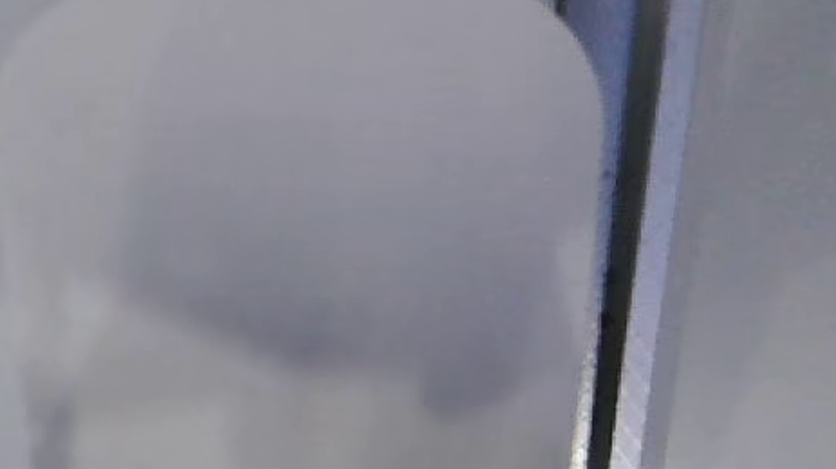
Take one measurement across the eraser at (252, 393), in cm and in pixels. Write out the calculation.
Actual size ≈ 6.2 cm
Edges: (26, 393), (580, 393)
Size in pixels = 580 − 26 = 554 px
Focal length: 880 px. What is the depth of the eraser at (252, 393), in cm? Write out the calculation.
Depth = focal length × actual size / size in pixels = 880 × 6.2 / 554 = 9.8 cm
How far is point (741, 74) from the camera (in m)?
0.134
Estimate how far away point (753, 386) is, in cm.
15.8
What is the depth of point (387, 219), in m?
0.091
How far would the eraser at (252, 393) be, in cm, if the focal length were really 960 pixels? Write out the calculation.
Depth = focal length × actual size / size in pixels = 960 × 6.2 / 554 = 10.7 cm
